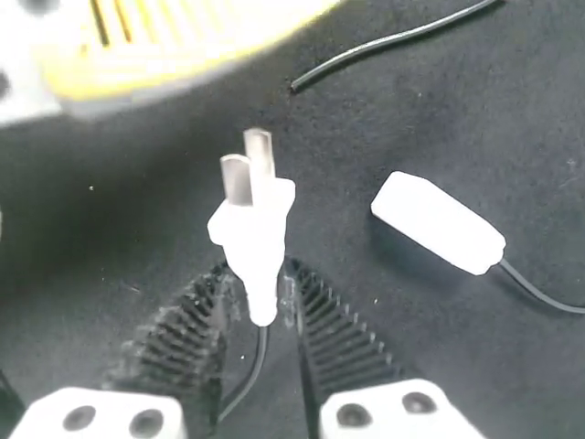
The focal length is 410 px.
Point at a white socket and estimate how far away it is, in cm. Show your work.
Location: (437, 223)
Endpoints: (382, 185), (501, 261)
Apparent size = √((501 - 382)² + (261 - 185)²) = 141 px
Real size ≈ 5.4 cm
Depth = focal length × real size / apparent size = 410 × 5.4 / 141 = 15.7 cm
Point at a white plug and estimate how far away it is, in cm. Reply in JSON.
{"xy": [250, 225], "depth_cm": 11.0}
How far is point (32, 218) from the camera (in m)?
0.179
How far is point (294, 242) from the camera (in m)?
0.186
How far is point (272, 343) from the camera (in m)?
0.194
